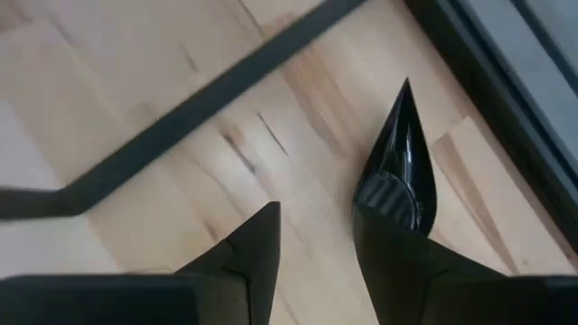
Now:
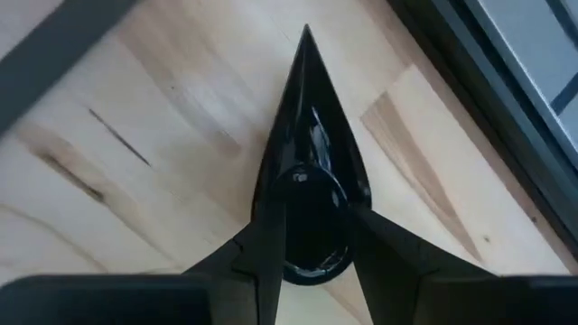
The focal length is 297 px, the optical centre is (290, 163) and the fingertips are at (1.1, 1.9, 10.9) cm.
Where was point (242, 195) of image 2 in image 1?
[342, 186]
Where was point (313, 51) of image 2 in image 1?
[409, 98]
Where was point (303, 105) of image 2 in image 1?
[397, 135]
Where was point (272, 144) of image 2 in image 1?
[372, 158]
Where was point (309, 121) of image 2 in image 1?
[401, 147]
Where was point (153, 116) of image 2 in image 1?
[294, 123]
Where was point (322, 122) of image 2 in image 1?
[411, 150]
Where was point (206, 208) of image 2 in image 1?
[316, 190]
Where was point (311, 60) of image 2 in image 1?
[405, 105]
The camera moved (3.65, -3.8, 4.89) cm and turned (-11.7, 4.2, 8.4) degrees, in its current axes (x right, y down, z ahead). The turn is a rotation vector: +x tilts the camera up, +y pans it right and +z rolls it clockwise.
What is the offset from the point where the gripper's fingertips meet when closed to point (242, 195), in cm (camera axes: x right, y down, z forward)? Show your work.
Match in image 1: (342, 186)
Lens distortion: small
With the camera's turn undone = (342, 186) rotated by (11.7, -4.2, -8.4) degrees = (318, 119)
Parallax in x = 318 - 242 = 76 px
Pixels from centre = 318 - 290 = 28 px
Depth = (focal length · move right - pixels from centre · move ahead) / parallax = (297 · 3.65 - 28 · 4.89) / 76 = (1084.05 - 136.92) / 76 = 947.13 / 76 = 12.5 cm
Right of the camera = (x - centre x) · depth / focal length = (242 - 290) · 12.5 / 297 = -2.0 cm
Down from the camera = (y - centre y) · depth / focal length = (195 - 163) · 12.5 / 297 = 1.3 cm
From the fingertips = (right, down, depth) - fingertips = (-2.0, 1.3, 12.5) - (1.1, 1.9, 10.9) = (-3.1, -0.6, 1.6) cm
Would the fingertips close on that exact spot? no
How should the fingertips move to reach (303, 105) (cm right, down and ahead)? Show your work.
Match in image 1: (397, 135)
Lens distortion: small
With the camera's turn undone = (397, 135) rotated by (11.7, -4.2, -8.4) degrees = (367, 59)
Parallax in x = 367 - 303 = 64 px
Pixels from centre = 367 - 290 = 77 px
Depth = (focal length · move right - pixels from centre · move ahead) / parallax = (297 · 3.65 - 77 · 4.89) / 64 = (1084.05 - 376.53) / 64 = 707.52 / 64 = 11.1 cm
Right of the camera = (x - centre x) · depth / focal length = (303 - 290) · 11.1 / 297 = 0.5 cm
Down from the camera = (y - centre y) · depth / focal length = (105 - 163) · 11.1 / 297 = -2.2 cm
From the fingertips = (right, down, depth) - fingertips = (0.5, -2.2, 11.1) - (1.1, 1.9, 10.9) = (-0.6, -4.1, 0.2) cm
Would the fingertips close on that exact spot? no
